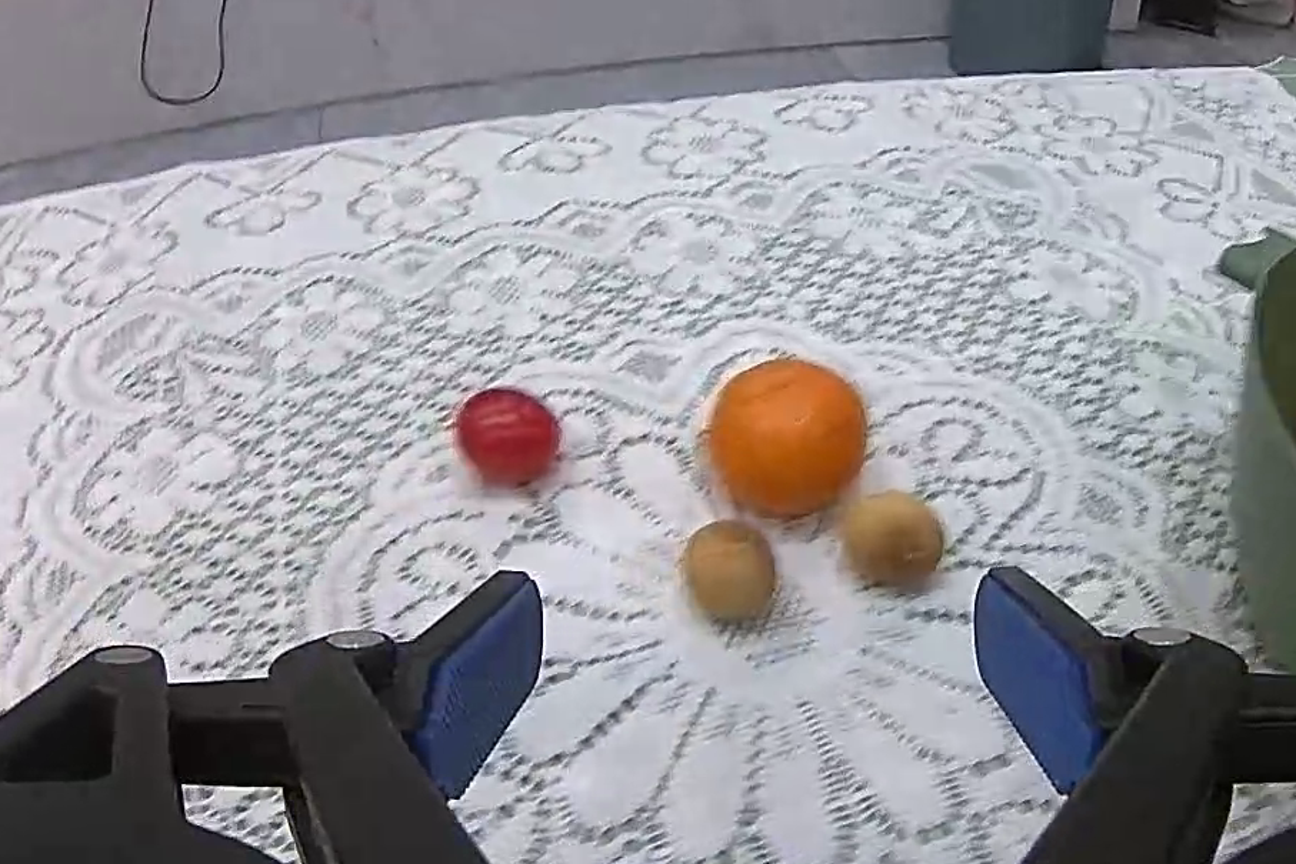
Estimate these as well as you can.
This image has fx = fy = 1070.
(1) Which would survive longer if the image were gradually cropped from the right: the orange at x=789, y=437 or the small red fruit at x=506, y=437?
Solution: The small red fruit.
(2) Would nudging the small red fruit at x=506, y=437 leftward in the camera's view give it more room from the orange at x=789, y=437?
Solution: Yes.
